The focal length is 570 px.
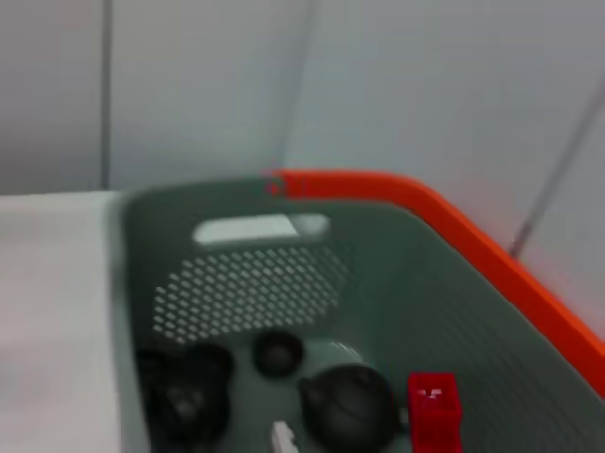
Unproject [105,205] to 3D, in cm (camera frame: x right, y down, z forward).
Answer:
(-24.6, -3.0, 70.0)

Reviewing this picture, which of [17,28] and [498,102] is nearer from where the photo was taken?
[498,102]

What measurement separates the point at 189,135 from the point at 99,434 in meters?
0.42

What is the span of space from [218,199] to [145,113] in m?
0.33

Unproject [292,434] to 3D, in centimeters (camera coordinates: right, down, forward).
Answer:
(-1.3, 16.9, 47.5)

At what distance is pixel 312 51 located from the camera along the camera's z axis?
0.74m

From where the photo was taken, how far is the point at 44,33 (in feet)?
2.05

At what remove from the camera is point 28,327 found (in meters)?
0.52

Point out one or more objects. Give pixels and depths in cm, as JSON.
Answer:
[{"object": "bright red block", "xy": [434, 408], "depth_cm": 47.9}]

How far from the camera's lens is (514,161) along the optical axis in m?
0.48

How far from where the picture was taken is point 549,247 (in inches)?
17.66

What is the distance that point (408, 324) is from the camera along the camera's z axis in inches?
20.74

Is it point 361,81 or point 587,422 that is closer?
point 587,422

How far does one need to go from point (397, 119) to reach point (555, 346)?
304mm

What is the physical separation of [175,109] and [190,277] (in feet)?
1.05

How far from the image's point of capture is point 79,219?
2.197 feet

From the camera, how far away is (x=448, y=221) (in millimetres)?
491

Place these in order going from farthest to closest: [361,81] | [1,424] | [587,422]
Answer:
[361,81]
[1,424]
[587,422]
